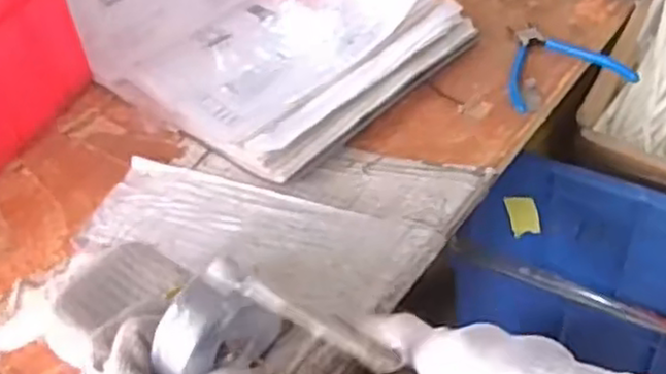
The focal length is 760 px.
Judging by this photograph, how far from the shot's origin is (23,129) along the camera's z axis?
2.473 feet

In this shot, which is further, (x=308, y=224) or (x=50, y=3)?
(x=50, y=3)

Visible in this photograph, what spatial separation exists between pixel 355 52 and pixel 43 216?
340 millimetres

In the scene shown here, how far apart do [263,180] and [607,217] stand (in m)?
0.375

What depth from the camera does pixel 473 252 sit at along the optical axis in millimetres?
961

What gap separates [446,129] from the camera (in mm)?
727

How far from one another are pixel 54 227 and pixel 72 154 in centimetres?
9.5

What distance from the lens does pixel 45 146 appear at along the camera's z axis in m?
0.760

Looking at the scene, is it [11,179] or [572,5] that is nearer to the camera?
[11,179]

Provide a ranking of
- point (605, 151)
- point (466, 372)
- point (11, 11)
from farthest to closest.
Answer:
1. point (605, 151)
2. point (11, 11)
3. point (466, 372)

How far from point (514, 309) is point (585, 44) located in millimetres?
355

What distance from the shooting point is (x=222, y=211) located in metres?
0.669

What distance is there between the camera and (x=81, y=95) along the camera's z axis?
2.648 ft

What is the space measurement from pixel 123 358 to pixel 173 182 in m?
0.338

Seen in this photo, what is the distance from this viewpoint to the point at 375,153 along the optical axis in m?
0.706

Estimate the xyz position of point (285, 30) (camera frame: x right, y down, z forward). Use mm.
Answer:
(-50, -165, 810)

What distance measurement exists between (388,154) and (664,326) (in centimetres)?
40.0

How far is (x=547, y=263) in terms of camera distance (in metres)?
0.902

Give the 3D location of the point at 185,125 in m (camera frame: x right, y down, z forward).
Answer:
(-0.140, -0.058, 0.726)

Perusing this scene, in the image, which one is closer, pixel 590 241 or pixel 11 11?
pixel 11 11

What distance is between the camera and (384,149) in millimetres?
710

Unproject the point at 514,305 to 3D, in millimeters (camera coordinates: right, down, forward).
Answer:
(239, 155, 978)

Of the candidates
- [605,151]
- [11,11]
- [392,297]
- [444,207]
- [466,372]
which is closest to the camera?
[466,372]
